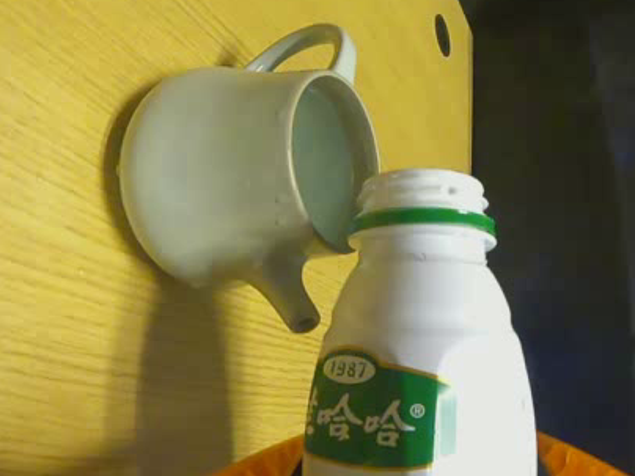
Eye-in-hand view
(1) Which is nearest the camera out of pixel (433, 390) and pixel (557, 409)?
Solution: Pixel (433, 390).
(2) I wonder if pixel (508, 65) is further away from the camera than pixel (455, 247).
Solution: Yes.
(3) Give me the difference in range between pixel (530, 283) and pixel (565, 453), the first being farther. A rough figure will do.
Solution: Approximately 375 mm.
(4) Estimate how far from the lens pixel (547, 407) is. A rough figure will do.
Solution: Approximately 424 mm.
(5) Pixel (508, 65) to pixel (455, 247), how far? A rough figure will do.
Solution: Approximately 536 mm.
